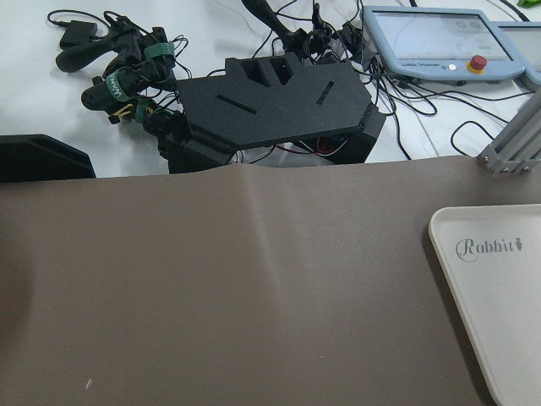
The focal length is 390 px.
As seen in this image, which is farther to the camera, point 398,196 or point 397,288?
point 398,196

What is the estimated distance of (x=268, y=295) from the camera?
1.206ft

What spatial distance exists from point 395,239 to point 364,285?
6.9 centimetres

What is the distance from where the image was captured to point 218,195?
420 millimetres

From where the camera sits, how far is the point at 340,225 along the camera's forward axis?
0.42 m

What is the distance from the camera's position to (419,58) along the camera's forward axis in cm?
76.6

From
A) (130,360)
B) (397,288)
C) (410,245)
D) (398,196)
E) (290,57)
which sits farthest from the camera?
(290,57)

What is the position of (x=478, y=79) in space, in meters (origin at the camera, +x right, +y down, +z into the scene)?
(0.402, -0.244, 0.759)

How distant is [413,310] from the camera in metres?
0.38

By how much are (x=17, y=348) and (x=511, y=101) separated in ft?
2.88

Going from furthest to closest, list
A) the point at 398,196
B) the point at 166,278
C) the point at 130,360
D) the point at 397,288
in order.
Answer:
the point at 398,196 > the point at 397,288 > the point at 166,278 > the point at 130,360

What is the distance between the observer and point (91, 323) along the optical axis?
13.02 inches

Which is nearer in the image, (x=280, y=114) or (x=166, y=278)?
(x=166, y=278)

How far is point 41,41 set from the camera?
2.203ft

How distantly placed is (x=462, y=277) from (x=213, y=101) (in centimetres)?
34.0

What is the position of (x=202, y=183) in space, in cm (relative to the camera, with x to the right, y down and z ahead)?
(-7.4, -2.4, 42.6)

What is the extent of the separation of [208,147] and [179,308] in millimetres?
183

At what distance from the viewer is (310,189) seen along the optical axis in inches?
17.49

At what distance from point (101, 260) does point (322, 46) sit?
1.670 feet

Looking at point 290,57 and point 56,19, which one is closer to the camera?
point 290,57

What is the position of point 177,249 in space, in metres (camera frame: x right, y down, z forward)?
(-0.090, 0.043, 0.379)

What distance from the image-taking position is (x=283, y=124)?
0.47 metres
